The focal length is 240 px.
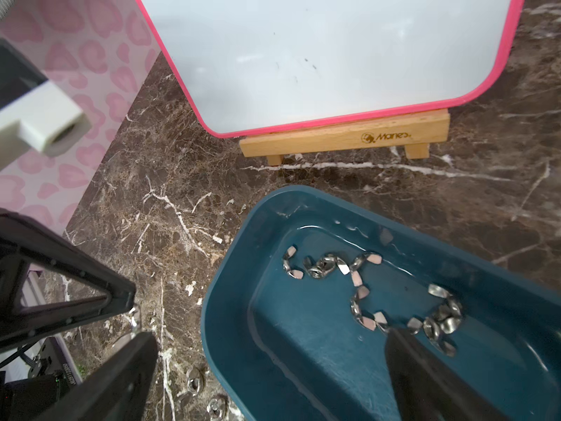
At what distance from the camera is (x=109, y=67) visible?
1.725 ft

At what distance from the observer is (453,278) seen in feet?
0.573

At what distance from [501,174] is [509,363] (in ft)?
0.440

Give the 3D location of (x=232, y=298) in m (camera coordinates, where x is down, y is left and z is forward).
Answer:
(0.083, 0.049, 0.235)

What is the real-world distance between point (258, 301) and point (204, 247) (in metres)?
0.111

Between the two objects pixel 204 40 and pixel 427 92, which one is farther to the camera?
pixel 204 40

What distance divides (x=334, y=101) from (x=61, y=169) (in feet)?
2.032

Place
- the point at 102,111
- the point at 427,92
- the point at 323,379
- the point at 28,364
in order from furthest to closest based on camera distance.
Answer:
the point at 102,111, the point at 28,364, the point at 323,379, the point at 427,92

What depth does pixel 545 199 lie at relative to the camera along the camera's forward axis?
19.3 cm

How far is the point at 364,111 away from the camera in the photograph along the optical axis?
21.4cm

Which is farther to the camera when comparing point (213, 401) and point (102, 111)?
point (102, 111)

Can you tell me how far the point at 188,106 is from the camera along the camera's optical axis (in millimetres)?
439

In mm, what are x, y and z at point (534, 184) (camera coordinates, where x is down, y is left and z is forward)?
(-19, -200, 198)

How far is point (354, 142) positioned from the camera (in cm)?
21.7

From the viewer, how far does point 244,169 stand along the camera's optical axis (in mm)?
332

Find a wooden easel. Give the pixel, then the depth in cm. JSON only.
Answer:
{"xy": [344, 140], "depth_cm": 21.8}

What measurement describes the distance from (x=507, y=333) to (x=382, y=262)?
0.088 metres

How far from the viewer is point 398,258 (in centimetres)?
21.0
